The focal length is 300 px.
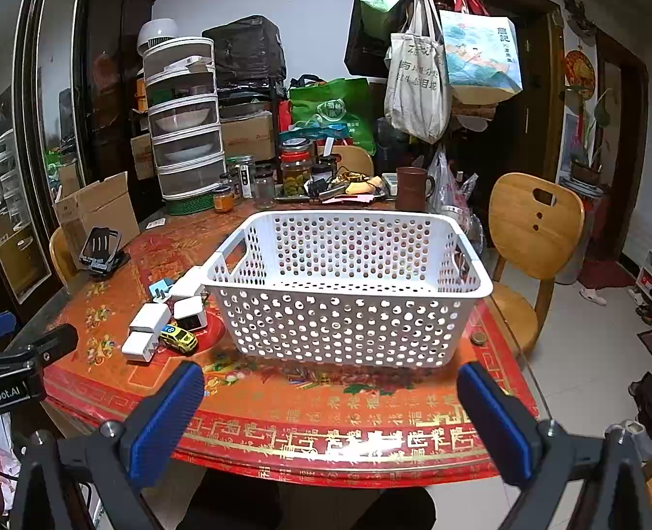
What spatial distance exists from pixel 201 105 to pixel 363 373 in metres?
0.91

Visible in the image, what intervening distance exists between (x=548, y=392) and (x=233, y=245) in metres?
1.42

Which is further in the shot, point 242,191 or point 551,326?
point 551,326

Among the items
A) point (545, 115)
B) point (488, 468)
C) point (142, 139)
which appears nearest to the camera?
point (488, 468)

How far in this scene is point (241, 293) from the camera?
293 mm

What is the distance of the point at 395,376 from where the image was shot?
13.05 inches

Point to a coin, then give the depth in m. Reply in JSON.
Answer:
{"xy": [478, 339], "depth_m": 0.364}

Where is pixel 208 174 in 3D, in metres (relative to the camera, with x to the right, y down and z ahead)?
(-0.388, -0.301, 0.906)

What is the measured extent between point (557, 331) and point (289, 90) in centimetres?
196.2

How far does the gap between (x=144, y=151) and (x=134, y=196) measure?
0.25m

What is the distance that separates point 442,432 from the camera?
0.854 feet

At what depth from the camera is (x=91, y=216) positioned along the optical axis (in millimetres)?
583

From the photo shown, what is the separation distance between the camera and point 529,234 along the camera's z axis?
0.91 metres

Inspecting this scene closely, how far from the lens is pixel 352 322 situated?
288mm

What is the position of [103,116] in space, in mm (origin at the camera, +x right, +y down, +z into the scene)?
(-1155, -784, 1086)

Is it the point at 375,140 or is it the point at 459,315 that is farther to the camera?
the point at 375,140

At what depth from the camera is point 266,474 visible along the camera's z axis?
0.784 ft

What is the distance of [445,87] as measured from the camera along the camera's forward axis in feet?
2.72
